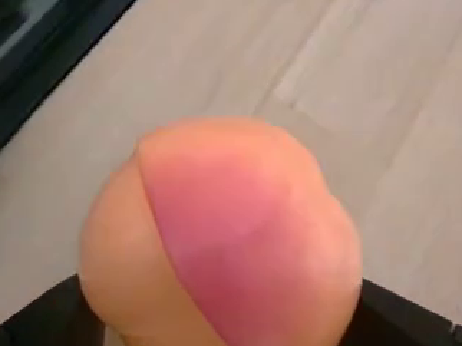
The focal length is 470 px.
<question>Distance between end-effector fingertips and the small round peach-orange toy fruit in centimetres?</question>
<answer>~3.8 cm</answer>
